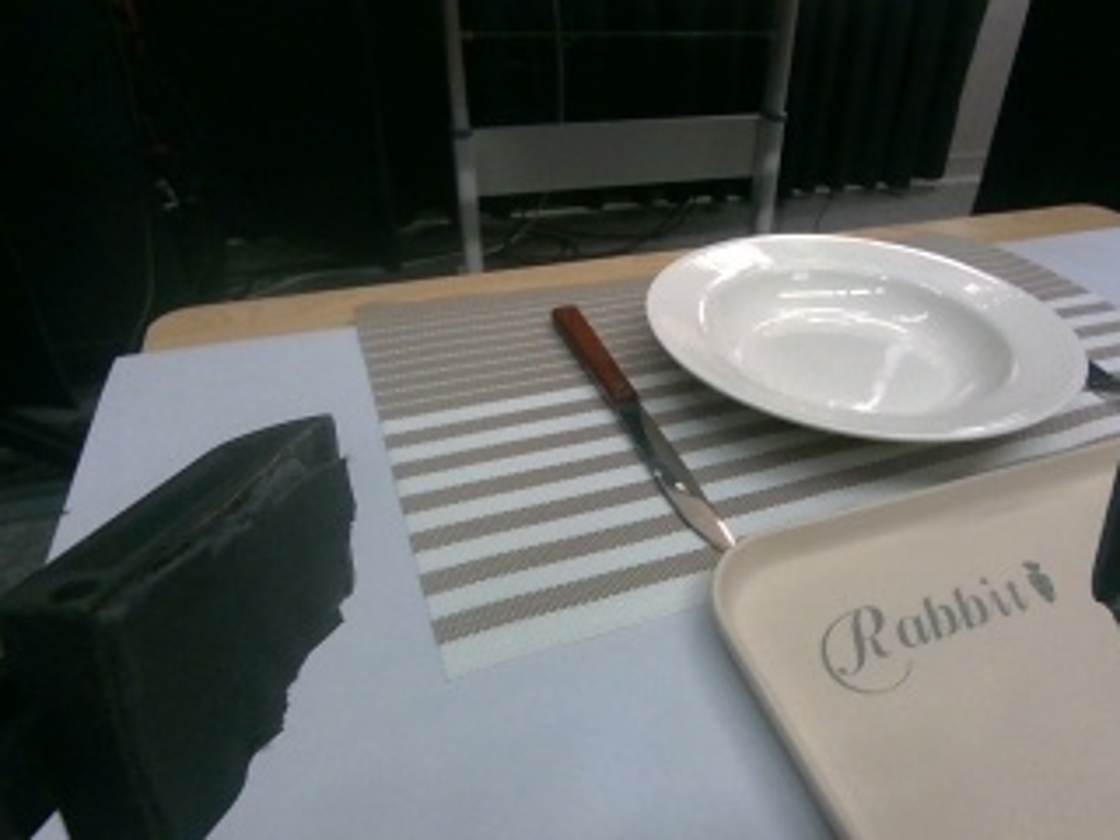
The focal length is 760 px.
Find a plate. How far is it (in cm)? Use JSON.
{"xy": [855, 334], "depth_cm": 42.4}
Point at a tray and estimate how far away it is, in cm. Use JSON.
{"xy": [978, 719], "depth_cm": 23.1}
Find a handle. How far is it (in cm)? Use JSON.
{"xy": [575, 334], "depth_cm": 40.4}
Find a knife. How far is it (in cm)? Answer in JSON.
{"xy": [673, 477], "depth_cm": 32.0}
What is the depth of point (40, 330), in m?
1.278
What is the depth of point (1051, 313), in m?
0.394
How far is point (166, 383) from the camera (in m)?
0.368
